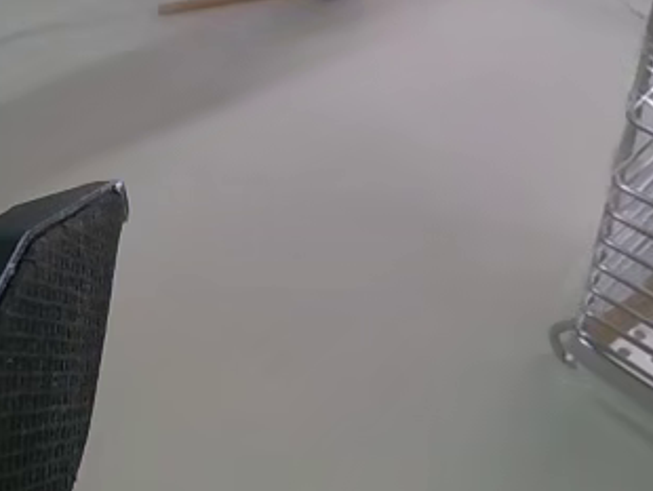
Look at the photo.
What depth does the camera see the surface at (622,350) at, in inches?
11.0 inches or so.
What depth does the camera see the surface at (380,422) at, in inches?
10.6 inches or so.
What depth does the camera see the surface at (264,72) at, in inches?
15.6 inches or so.
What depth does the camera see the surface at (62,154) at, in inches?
14.0 inches or so.
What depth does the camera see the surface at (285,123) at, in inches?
14.6 inches or so.
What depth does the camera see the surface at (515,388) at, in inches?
10.9 inches or so.
